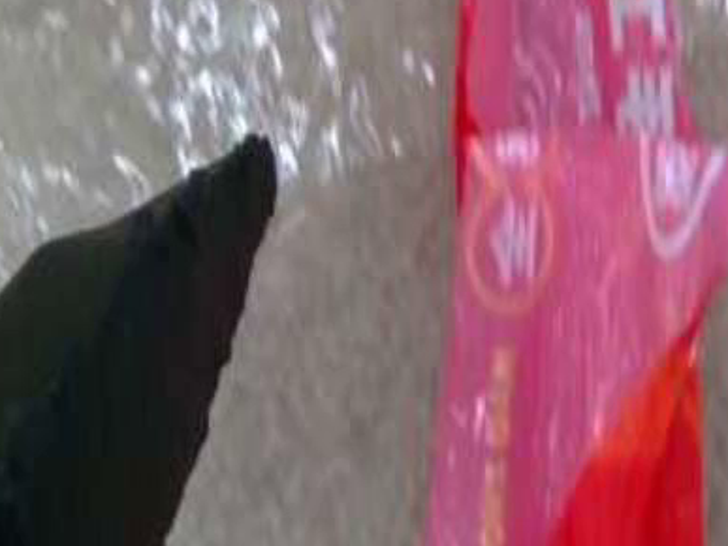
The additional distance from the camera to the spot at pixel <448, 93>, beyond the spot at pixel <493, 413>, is 2.8 cm.
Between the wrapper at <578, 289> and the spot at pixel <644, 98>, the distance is 2.8 cm.
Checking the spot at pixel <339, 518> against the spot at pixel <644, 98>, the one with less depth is the spot at pixel <644, 98>.
